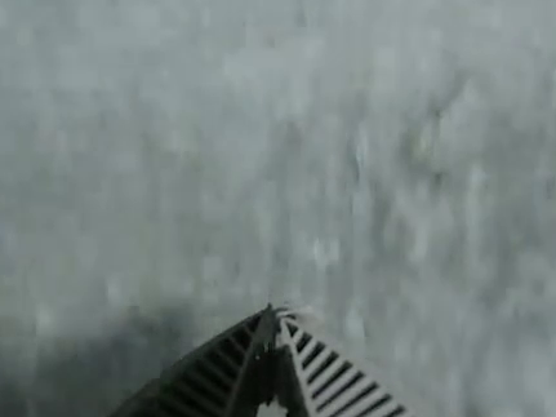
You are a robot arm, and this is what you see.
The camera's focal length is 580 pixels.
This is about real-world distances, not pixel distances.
Point <310, 9> lies at a distance from point <537, 186> of about 4 inches.
The distance from the camera to point <555, 253> is 7 inches.
Measured from the camera, the closer of point <38, 163> and point <538, 287> is point <538, 287>.
Point <303, 79> has a depth from the camera of 9 inches.
The estimated depth of point <537, 186> from the camera is 7 inches.
